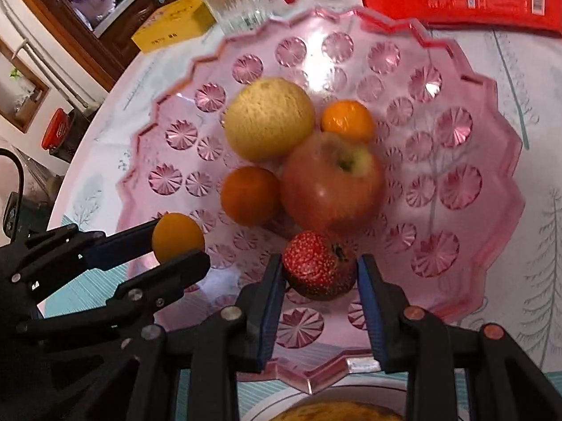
the strawberry broader than 8cm
Answer:
No.
Which sits further from the lens, the white plate or the strawberry?
Answer:
white plate
distance from the strawberry at pixel (318, 265) to the white plate at pixel (275, 403) (centimetres)? Number only.
Answer:
13.8
